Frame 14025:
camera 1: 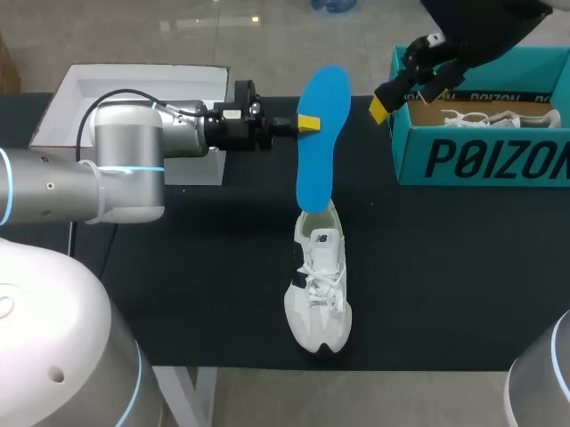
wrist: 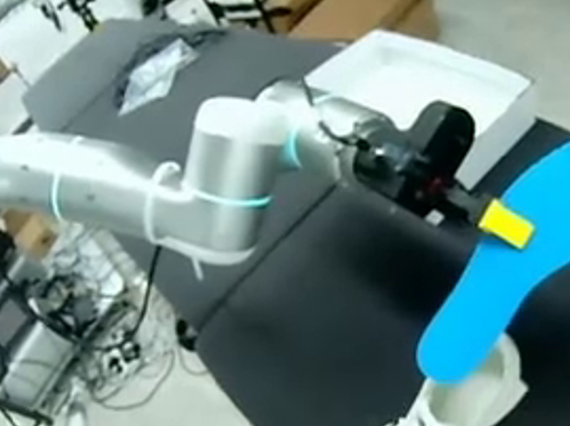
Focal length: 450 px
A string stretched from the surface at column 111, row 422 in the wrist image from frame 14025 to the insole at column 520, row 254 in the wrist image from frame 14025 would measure 1.78 m.
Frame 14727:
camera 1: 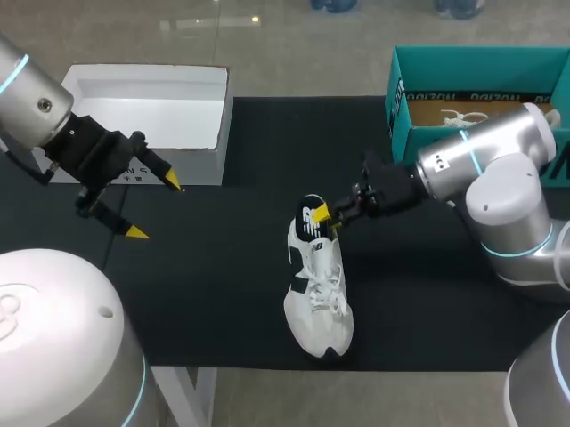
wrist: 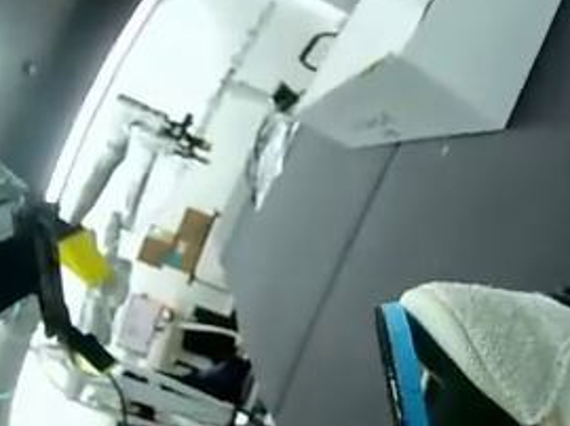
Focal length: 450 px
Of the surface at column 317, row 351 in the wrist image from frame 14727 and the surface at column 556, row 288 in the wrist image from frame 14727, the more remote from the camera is the surface at column 317, row 351 in the wrist image from frame 14727.
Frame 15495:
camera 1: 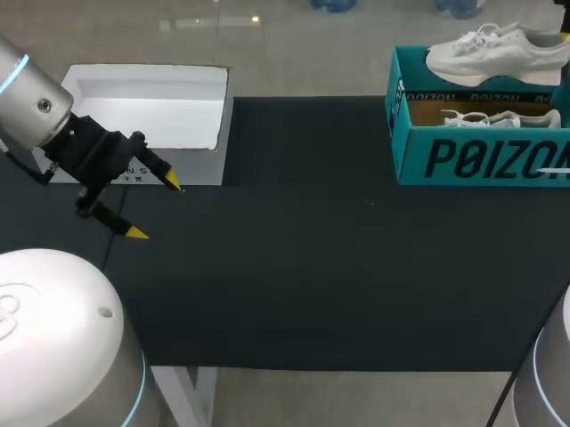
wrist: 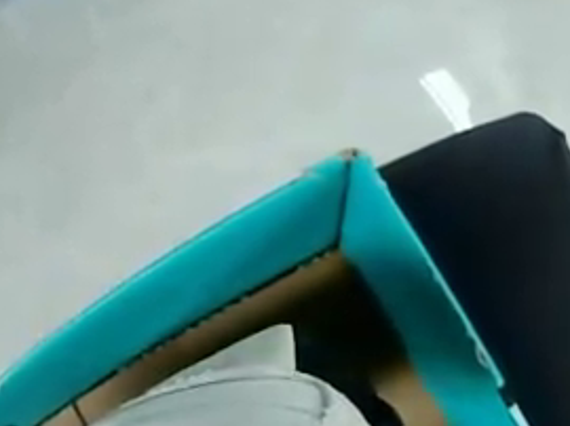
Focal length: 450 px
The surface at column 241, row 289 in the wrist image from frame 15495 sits 0.30 m from the camera.
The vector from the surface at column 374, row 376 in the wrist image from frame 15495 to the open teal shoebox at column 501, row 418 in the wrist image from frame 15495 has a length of 0.14 m.
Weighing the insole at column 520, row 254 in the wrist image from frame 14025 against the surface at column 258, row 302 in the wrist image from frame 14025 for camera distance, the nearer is the insole at column 520, row 254 in the wrist image from frame 14025.
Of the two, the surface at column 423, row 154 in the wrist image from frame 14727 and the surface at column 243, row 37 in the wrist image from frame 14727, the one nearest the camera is the surface at column 423, row 154 in the wrist image from frame 14727.
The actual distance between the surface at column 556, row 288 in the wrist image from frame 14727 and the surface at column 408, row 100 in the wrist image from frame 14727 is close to 0.22 m.
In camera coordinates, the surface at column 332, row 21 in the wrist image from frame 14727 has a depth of 4.81 m.
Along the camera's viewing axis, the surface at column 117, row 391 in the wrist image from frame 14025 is 1.69 m out.
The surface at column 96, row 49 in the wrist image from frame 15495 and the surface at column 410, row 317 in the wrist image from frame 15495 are 1.51 m apart.
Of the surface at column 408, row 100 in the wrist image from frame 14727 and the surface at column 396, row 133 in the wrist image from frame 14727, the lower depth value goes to the surface at column 408, row 100 in the wrist image from frame 14727.
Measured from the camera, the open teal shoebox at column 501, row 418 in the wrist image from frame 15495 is 0.17 m away.
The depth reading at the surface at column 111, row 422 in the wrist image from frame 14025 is 1.61 m.
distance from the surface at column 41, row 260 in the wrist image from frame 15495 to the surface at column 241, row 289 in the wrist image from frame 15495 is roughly 1.14 m
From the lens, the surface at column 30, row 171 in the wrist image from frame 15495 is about 1.28 m away.
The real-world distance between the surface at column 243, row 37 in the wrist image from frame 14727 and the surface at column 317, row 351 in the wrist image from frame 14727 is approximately 4.82 m.
